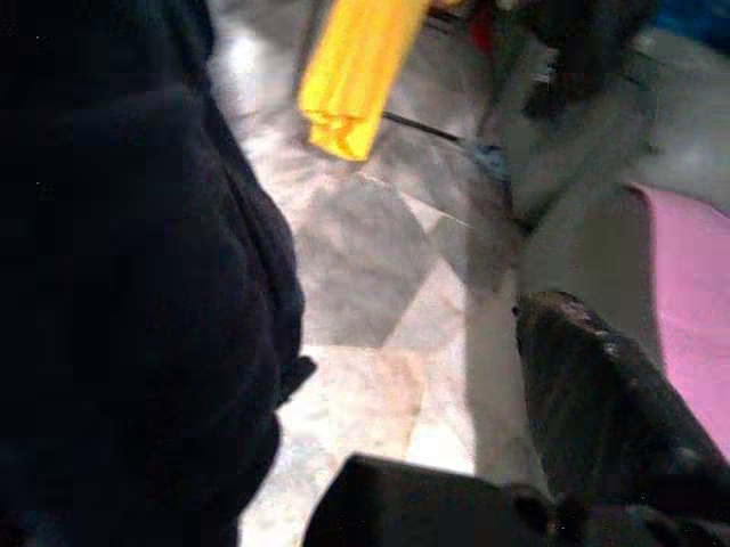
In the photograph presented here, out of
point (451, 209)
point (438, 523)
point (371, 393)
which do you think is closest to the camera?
point (438, 523)

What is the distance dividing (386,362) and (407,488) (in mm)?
830

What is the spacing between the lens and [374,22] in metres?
0.763

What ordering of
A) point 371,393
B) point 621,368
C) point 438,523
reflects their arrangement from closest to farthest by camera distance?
point 438,523
point 621,368
point 371,393

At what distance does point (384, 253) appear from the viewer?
3.388ft

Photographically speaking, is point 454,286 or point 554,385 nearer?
point 554,385

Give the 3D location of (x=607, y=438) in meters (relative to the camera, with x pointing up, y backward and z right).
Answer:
(-0.025, -0.069, 0.036)

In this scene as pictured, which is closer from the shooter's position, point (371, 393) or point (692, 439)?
point (692, 439)

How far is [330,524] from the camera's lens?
0.183 feet

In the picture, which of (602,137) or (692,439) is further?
(602,137)

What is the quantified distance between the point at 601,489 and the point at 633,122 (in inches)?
36.37

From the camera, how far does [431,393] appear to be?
842 mm

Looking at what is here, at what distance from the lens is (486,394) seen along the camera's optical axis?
852 mm

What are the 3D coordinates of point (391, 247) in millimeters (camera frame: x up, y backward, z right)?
(47, -1044, 62)

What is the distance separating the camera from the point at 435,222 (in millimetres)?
1104

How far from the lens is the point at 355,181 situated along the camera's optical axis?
3.773 feet

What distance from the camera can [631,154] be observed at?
0.807 m

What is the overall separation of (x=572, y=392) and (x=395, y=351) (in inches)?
32.20

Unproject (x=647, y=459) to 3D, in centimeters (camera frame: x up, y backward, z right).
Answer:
(-2.6, -6.3, 3.9)

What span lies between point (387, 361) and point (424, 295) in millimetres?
178

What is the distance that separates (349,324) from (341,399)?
15.4cm

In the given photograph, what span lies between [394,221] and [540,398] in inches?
39.77

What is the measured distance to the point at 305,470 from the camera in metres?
0.726
